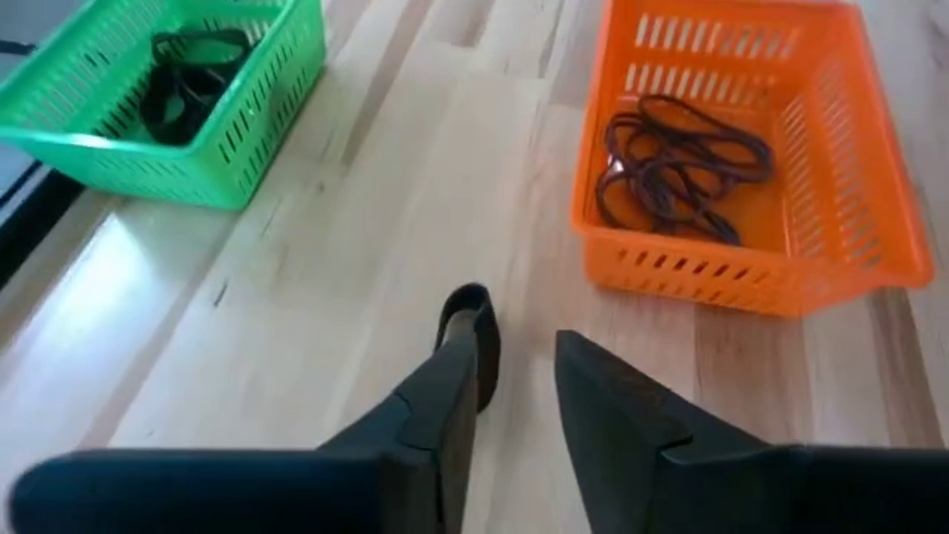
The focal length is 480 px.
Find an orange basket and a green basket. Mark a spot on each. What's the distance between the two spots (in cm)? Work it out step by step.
Orange basket: pixel (765, 61), depth ≈ 24.0 cm
Green basket: pixel (70, 95), depth ≈ 24.1 cm
Difference across the image ≈ 35.2 cm
Depth difference = 24.1 − 24.0 = 0.1 cm
Distance = √(difference across the image² + depth difference²) = √(35.2² + 0.1²) = 35.2 cm
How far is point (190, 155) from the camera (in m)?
0.194
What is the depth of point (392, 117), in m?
0.276
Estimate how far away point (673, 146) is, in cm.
24.6
